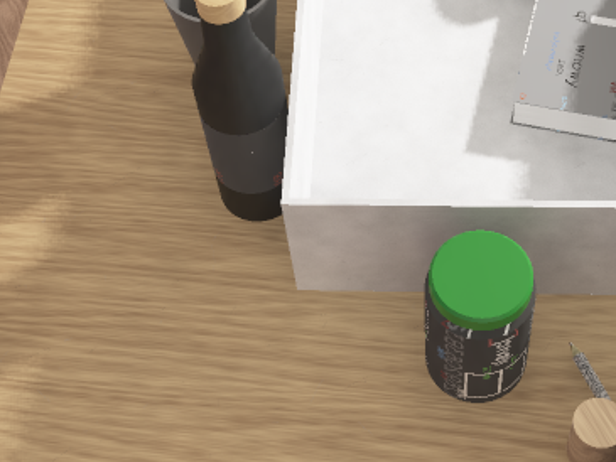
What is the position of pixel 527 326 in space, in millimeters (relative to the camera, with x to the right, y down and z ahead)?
(136, 59, 833)

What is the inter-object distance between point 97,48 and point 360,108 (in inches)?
8.77

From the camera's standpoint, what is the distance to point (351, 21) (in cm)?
107.2

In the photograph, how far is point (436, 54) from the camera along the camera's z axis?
3.443 ft

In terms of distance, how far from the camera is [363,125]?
1022 mm

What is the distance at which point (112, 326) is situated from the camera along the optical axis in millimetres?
958

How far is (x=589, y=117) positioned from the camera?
0.980m

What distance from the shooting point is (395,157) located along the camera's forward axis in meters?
1.006

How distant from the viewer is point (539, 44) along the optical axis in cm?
101.0

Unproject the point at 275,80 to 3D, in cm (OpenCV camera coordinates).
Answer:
(-2.1, -9.8, 87.5)

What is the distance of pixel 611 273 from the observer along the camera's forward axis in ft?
2.993
